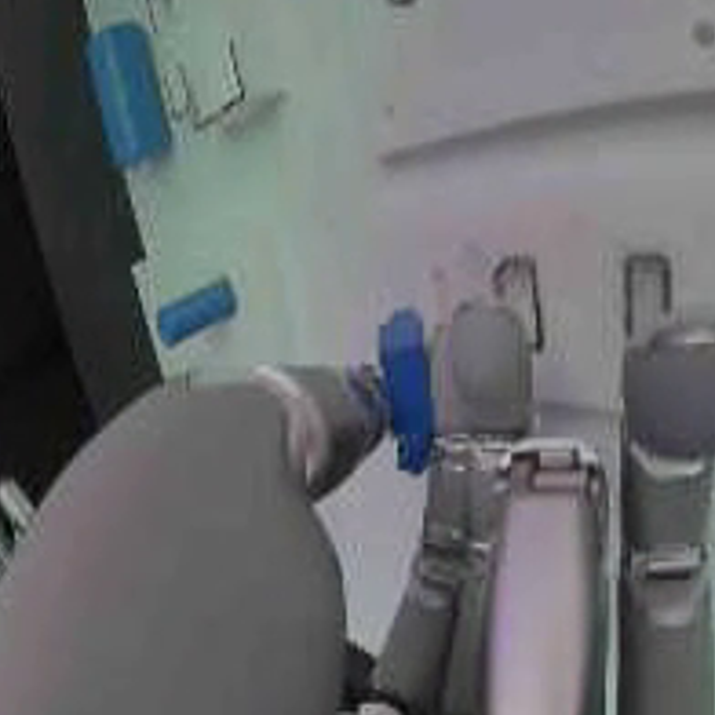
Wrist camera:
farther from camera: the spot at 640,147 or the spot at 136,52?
The spot at 136,52.
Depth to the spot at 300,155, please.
7.5in.
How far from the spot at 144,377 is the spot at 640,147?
15.5in.
